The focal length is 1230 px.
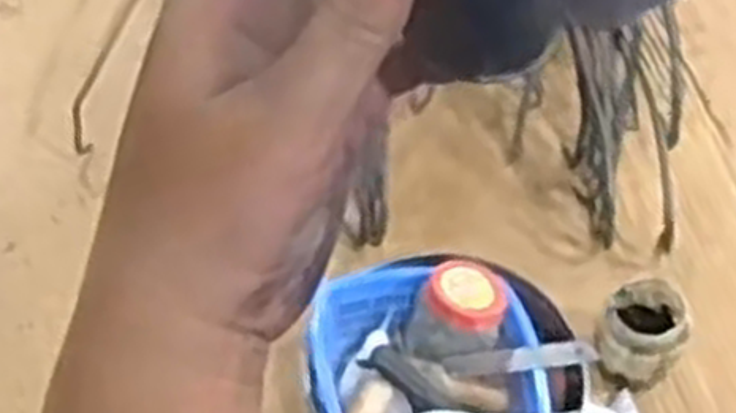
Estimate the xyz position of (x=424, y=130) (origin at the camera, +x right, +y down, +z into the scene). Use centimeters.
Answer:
(4.8, -6.5, 106.4)

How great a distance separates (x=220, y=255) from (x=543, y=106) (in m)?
0.809

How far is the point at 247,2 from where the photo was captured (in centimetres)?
29.6

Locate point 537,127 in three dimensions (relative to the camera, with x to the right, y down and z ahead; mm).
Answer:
(144, -67, 1063)

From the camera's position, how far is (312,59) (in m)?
0.282

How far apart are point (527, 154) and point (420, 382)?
0.300 meters

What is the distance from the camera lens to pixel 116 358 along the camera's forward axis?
28.8cm

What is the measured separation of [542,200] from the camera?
1012 mm

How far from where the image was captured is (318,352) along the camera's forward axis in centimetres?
81.3

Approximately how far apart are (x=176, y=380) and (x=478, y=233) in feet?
2.337

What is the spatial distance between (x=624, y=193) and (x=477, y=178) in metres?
0.122

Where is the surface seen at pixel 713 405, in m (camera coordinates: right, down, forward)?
(0.248, 0.144, 0.899)

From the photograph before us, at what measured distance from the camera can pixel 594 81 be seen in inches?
38.97

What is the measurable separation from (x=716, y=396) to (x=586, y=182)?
208mm

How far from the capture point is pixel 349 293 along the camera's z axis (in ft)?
2.835

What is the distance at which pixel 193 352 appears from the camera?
29.0 cm

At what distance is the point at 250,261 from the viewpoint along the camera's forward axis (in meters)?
0.284
